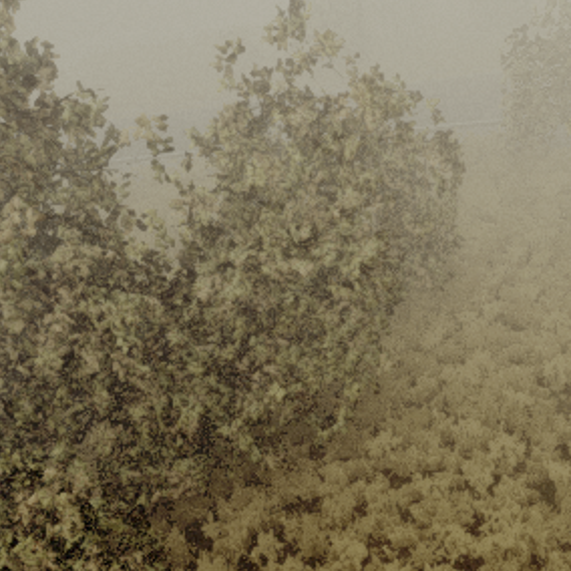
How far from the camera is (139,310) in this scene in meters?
9.20

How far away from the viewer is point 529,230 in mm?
15503

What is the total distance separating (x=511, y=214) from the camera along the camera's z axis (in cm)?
1611

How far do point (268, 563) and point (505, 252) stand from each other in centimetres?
1002

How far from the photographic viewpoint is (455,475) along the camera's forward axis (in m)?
8.93

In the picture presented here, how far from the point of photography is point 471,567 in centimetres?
767

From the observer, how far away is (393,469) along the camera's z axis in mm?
9649

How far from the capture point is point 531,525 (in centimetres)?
745

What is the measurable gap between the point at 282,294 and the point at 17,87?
3984 mm

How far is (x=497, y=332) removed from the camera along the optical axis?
36.9 ft

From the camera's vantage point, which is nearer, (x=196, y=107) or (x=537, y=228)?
(x=537, y=228)

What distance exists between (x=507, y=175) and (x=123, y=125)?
70.1 feet

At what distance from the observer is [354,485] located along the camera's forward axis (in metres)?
8.77

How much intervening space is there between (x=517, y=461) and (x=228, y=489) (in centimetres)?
459

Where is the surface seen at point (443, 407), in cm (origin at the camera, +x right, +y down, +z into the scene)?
(276, 212, 1074)

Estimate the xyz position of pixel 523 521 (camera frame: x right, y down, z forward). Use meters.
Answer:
(3.21, 3.16, 7.89)

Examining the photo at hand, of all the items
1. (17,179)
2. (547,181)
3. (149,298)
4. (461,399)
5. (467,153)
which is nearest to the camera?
(149,298)

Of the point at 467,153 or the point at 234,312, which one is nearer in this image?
the point at 234,312

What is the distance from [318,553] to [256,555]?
0.86 metres

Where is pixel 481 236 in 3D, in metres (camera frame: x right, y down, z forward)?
(4.82, -1.14, 15.59)

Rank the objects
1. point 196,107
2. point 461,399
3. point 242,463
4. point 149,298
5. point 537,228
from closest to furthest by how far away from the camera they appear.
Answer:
point 149,298 < point 461,399 < point 242,463 < point 537,228 < point 196,107

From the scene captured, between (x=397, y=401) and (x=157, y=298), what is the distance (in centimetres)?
454

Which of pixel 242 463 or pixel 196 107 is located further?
pixel 196 107
